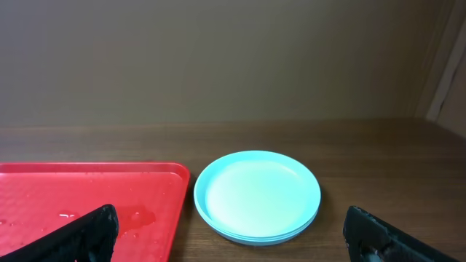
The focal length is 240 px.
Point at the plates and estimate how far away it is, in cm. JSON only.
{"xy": [256, 196], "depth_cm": 36.2}
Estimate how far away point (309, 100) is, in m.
0.617
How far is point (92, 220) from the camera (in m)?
0.079
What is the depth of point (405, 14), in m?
0.531
